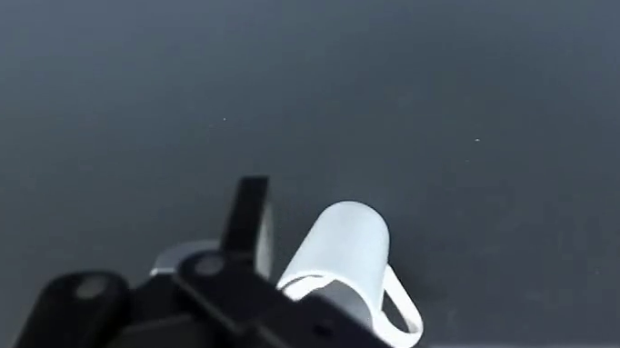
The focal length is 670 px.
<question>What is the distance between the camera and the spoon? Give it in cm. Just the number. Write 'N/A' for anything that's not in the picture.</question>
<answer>N/A</answer>
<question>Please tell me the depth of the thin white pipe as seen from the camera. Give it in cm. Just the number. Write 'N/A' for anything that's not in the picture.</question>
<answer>N/A</answer>
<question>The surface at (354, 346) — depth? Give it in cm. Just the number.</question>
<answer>9.0</answer>
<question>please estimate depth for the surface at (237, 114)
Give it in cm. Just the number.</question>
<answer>60.5</answer>
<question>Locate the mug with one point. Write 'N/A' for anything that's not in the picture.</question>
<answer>(345, 245)</answer>
